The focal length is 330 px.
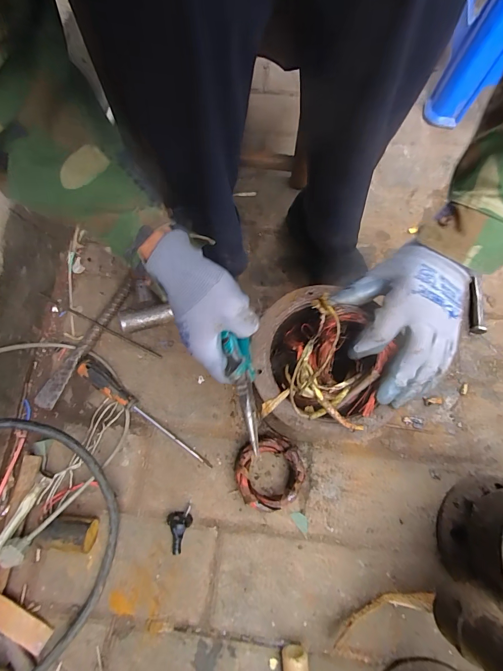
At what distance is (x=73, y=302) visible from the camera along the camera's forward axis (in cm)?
58.6

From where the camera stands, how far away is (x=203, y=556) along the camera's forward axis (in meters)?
0.463

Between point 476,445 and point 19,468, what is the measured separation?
0.695 m

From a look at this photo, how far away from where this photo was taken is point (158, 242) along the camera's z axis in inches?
11.33

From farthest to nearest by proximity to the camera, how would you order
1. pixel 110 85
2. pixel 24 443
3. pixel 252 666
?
pixel 24 443 > pixel 252 666 > pixel 110 85

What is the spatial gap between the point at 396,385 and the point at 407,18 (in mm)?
265

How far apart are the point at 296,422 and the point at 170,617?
0.348m

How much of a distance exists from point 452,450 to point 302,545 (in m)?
0.270

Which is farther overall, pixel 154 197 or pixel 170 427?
pixel 170 427

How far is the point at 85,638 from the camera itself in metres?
0.435

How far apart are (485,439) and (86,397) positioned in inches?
24.68

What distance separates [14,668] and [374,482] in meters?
0.526

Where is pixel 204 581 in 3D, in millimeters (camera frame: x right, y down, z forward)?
(-65, 336, 454)

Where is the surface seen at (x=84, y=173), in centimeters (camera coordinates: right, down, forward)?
(-13.9, -13.4, 27.6)

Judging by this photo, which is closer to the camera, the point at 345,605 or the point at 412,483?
the point at 345,605

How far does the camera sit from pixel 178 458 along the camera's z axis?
0.504 meters

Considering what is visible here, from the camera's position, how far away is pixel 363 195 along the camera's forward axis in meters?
0.353

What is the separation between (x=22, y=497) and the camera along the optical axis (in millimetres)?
478

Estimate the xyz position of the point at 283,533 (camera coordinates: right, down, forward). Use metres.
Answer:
(0.046, 0.281, 0.473)

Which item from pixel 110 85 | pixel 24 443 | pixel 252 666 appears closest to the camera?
pixel 110 85

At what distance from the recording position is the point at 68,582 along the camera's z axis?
45.6cm

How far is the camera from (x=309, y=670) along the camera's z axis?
417mm

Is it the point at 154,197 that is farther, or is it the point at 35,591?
the point at 35,591
